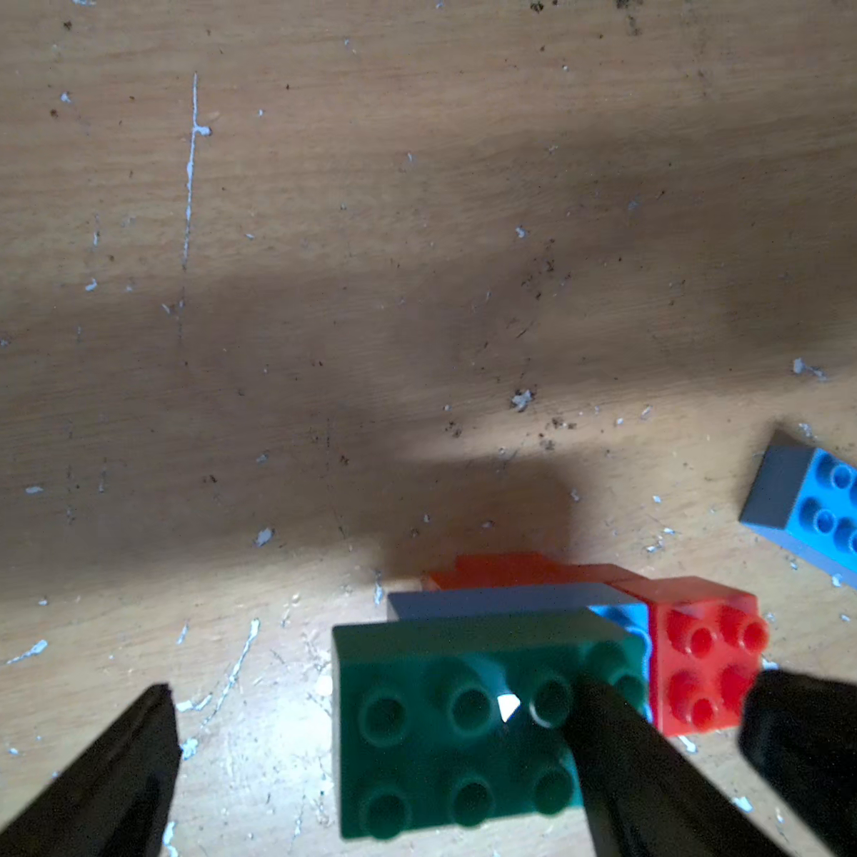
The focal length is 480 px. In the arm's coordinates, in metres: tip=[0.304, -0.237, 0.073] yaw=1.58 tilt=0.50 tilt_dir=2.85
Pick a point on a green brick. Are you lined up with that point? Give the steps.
Green brick: pixel (432, 763)
Where the gripper would land: (363, 704)
Error right in the picture ≈ 0.008 m
Error up in the picture ≈ 0.000 m
Picture right, in the arm's axes = (cos(yaw), sin(yaw)) = (cos(1.58), sin(1.58)) = (-0.009, 1.000)
Picture up, in the arm's axes = (-sin(yaw), cos(yaw)) = (-1.000, -0.009)
Move = error right × picture right + error up × picture up = 0.008 × (-0.009, 1.000) + 0.000 × (-1.000, -0.009) = (0.000, 0.008) m
Goal = tip + move = (0.304, -0.237) + (0.000, 0.008) = (0.304, -0.229) m
Distance to move = √(0.000² + 0.008²) = 0.008 m
Lined up (within 0.02 m)? 0.008 < 0.02, so yes
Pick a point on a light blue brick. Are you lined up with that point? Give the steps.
Light blue brick: pixel (818, 507)
Where the gripper would land: (363, 704)
Error right in the picture ≈ 0.157 m
Error up in the picture ≈ 0.027 m
Picture right, in the arm's axes = (cos(yaw), sin(yaw)) = (cos(1.58), sin(1.58)) = (-0.009, 1.000)
Picture up, in the arm's axes = (-sin(yaw), cos(yaw)) = (-1.000, -0.009)
Move = error right × picture right + error up × picture up = 0.157 × (-0.009, 1.000) + 0.027 × (-1.000, -0.009) = (-0.028, 0.157) m
Goal = tip + move = (0.304, -0.237) + (-0.028, 0.157) = (0.276, -0.080) m
Distance to move = √((-0.028)² + 0.157²) = 0.159 m
Lined up (within 0.02 m)? 0.159 ≥ 0.02, so no
